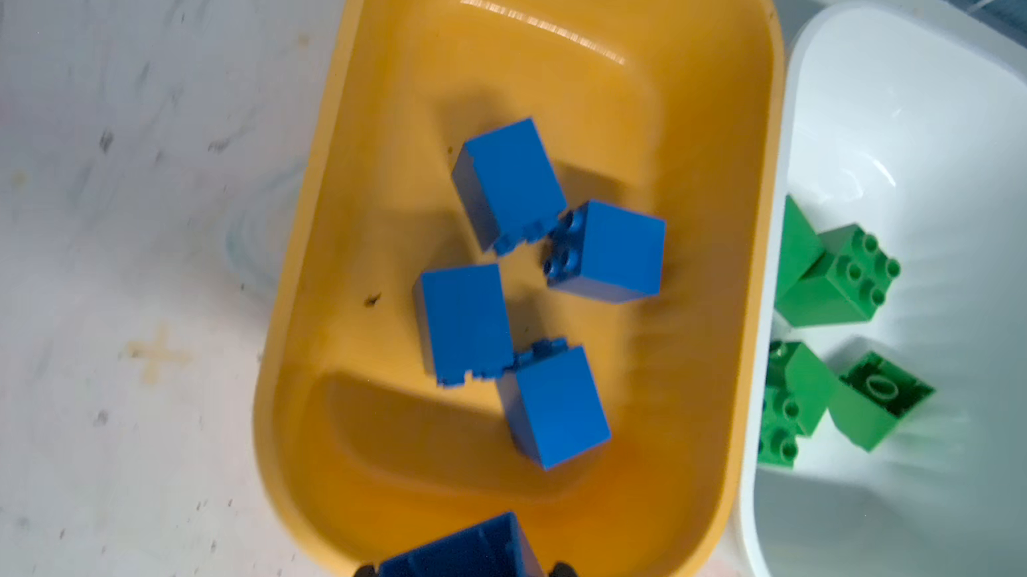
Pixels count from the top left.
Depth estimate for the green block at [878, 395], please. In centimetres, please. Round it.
About 23 centimetres.
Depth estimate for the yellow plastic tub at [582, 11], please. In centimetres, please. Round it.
About 21 centimetres.
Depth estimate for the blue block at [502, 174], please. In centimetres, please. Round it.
About 18 centimetres.
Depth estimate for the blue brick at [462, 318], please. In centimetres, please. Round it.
About 17 centimetres.
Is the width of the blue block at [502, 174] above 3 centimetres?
Yep.
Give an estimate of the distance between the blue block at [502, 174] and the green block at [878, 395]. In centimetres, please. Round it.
About 22 centimetres.
